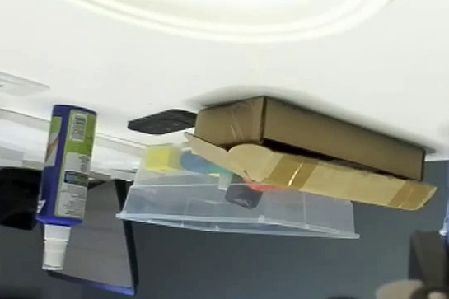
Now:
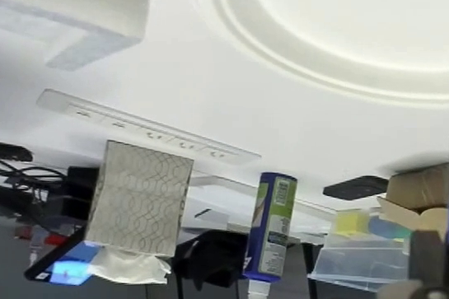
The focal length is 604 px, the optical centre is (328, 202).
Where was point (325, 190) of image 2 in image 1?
[129, 124]
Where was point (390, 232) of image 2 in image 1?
[204, 168]
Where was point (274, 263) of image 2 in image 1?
[73, 206]
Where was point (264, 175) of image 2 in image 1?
[56, 108]
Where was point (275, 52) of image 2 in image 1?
out of view
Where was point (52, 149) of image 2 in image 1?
out of view
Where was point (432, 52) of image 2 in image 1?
out of view
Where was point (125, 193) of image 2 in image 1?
out of view
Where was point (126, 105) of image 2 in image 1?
out of view
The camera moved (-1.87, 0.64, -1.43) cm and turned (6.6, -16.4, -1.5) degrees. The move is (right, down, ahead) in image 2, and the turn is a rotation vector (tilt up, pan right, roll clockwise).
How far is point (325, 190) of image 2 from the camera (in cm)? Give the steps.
In image 1: (129, 124)
Lens distortion: small
With the camera's turn undone = (129, 124) rotated by (-6.6, 16.4, 1.5) degrees = (311, 194)
Shift in x = 311 - 325 = -14 px
Pixels from centre = 311 - 328 = -17 px
Depth = (focal length × move right - pixels from centre × move ahead) / shift = (604 × (-1.87) - (-17) × (-1.43)) / (-14) = (-1129.48 - 24.31) / (-14) = -1153.79 / (-14) = 82.4 cm
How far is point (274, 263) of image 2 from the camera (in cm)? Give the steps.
In image 1: (73, 206)
Lens distortion: small
With the camera's turn undone = (73, 206) rotated by (-6.6, 16.4, 1.5) degrees = (258, 269)
Shift in x = 258 - 274 = -16 px
Pixels from centre = 258 - 328 = -70 px
Depth = (focal length × move right - pixels from centre × move ahead) / shift = (604 × (-1.87) - (-70) × (-1.43)) / (-16) = (-1129.48 - 100.1) / (-16) = -1229.58 / (-16) = 76.8 cm
